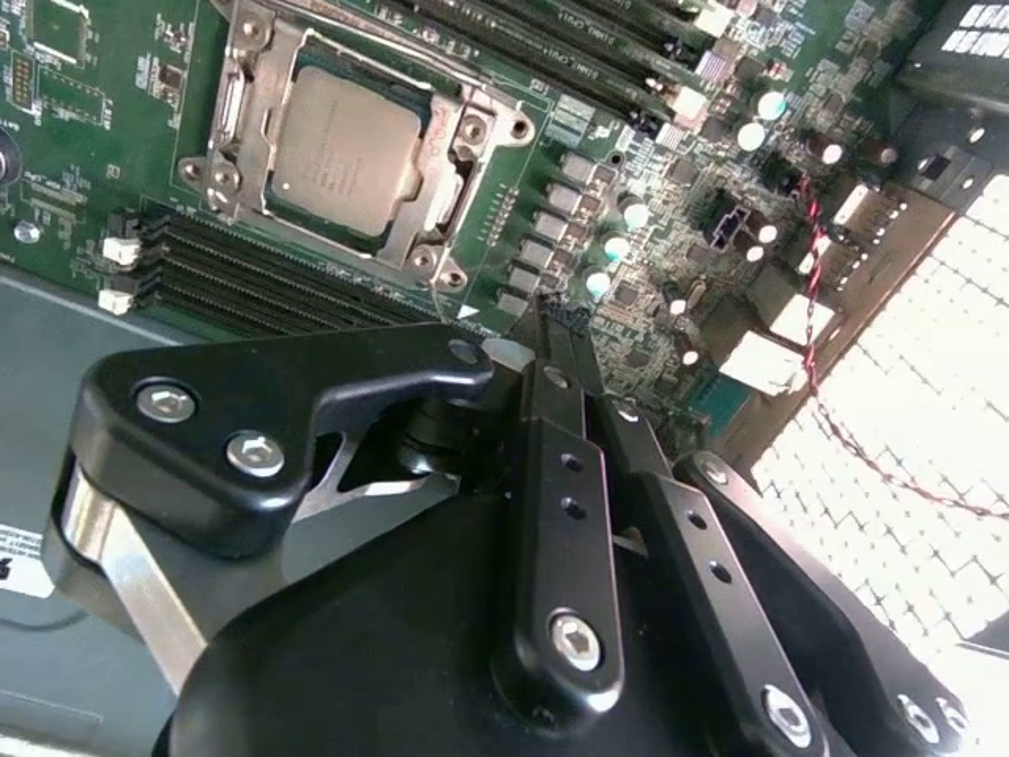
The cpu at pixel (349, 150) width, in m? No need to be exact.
0.04 metres
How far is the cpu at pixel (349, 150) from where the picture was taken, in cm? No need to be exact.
19 centimetres
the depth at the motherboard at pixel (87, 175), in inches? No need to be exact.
8 inches
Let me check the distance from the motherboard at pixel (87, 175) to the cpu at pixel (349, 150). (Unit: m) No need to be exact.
0.09 metres
